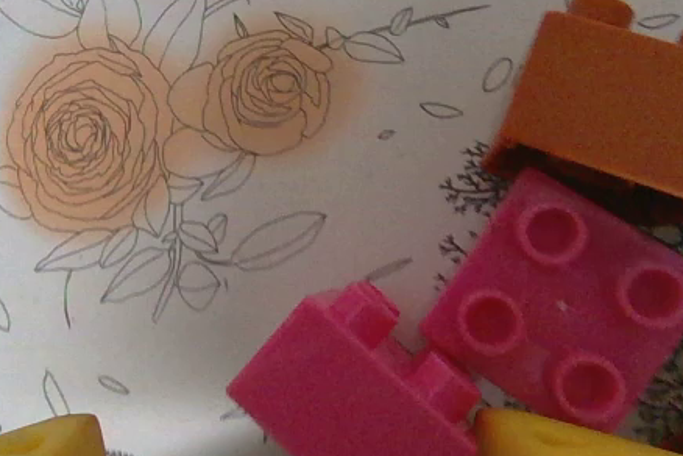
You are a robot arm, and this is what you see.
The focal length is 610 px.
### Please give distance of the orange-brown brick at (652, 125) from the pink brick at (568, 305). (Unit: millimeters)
The distance is about 28 millimeters.

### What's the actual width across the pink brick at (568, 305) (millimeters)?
Somewhere near 31 millimeters.

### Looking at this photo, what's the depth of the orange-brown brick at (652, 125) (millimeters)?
I'd say 80 millimeters.

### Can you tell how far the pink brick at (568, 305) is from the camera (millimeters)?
Around 89 millimeters.

